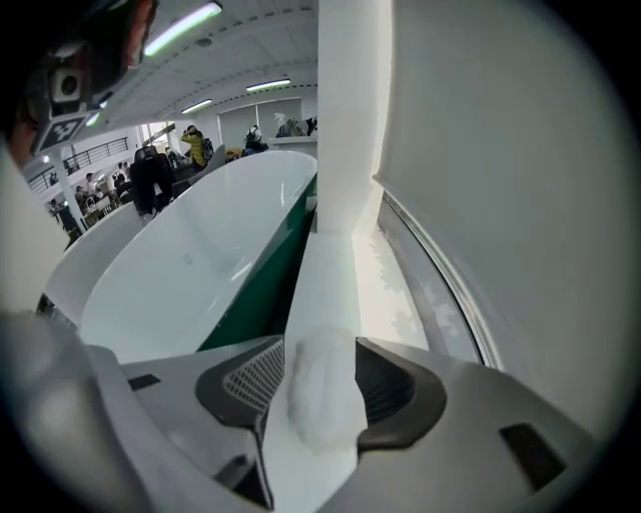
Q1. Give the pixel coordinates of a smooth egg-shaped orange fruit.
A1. can't see any smooth egg-shaped orange fruit

Q2. For this image, is the camera closer to point x=271, y=152 or not, when compared with point x=255, y=258? (yes/no)
A2. no

Q3. Judging from the image, how far is point x=205, y=331 from point x=340, y=289? Use inches.
A3. 9.9

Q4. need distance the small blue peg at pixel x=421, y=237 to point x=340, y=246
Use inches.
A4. small blue peg not found

